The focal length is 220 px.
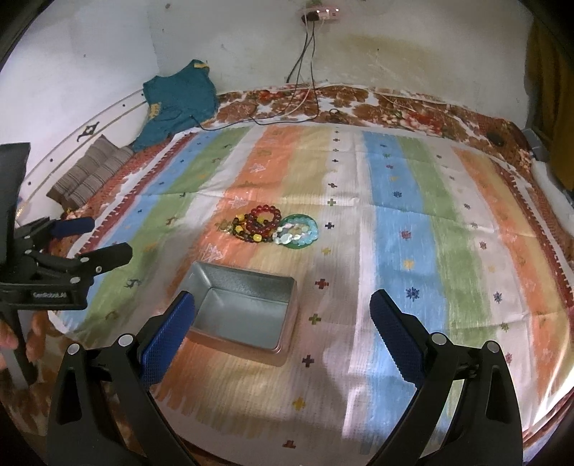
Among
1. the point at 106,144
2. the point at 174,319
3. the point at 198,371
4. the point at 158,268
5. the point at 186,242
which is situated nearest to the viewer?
the point at 174,319

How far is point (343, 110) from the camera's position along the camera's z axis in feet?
2.463

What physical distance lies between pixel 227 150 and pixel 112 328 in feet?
1.834

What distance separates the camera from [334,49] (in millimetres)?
718

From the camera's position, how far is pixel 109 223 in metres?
0.453

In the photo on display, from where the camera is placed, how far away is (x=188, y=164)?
1.965 ft

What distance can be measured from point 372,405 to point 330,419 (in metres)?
0.049

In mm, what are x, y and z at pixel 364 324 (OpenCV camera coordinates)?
(100, 116, 255)

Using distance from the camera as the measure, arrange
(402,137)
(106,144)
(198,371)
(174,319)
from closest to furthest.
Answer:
1. (174,319)
2. (198,371)
3. (402,137)
4. (106,144)

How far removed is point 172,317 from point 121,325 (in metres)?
0.302

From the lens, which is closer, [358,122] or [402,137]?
[402,137]

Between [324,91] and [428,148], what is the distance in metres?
0.544

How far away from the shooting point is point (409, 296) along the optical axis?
27.7cm

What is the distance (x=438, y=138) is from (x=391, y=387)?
2.632 feet

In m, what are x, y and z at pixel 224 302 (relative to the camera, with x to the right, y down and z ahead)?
(-0.089, 0.099, 0.300)

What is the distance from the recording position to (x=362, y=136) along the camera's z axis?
0.614 metres

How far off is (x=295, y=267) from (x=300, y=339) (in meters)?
0.117

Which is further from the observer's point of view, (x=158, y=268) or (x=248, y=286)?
(x=158, y=268)

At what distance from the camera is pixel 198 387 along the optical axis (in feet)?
0.679

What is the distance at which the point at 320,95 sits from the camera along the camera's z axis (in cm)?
83.7

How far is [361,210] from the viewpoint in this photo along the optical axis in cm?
39.6

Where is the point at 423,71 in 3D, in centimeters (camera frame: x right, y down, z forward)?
(62.4, -74.2, 65.2)

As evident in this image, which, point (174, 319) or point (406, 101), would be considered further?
point (406, 101)
